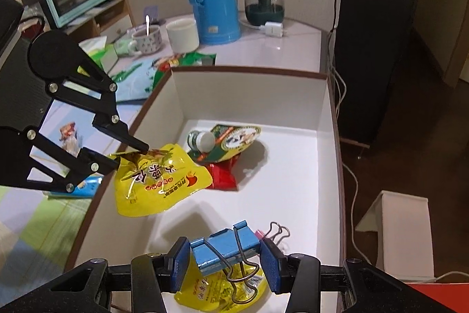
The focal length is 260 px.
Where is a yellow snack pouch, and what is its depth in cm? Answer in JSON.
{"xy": [152, 181], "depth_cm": 21.4}
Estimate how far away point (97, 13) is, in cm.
104.3
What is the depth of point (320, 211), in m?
0.319
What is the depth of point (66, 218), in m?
0.370
